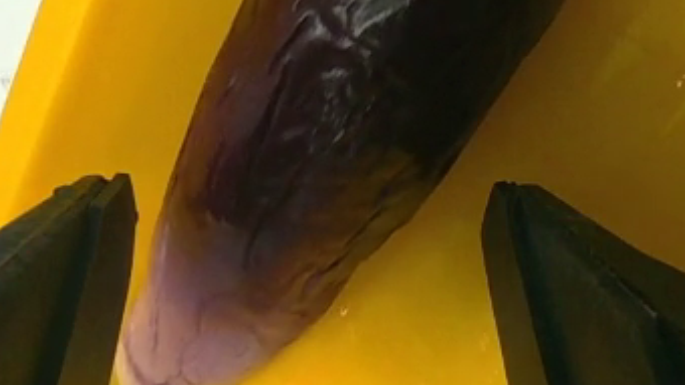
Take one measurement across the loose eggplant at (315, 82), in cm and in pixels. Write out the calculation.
Actual span ≈ 3.9 cm
Opposite edges: (230, 24), (447, 174)
Span in the image = √((447 − 230)² + (174 − 24)²) = 264 px
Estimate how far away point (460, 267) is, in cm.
16.3
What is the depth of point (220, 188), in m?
0.131
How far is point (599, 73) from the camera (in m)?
0.145
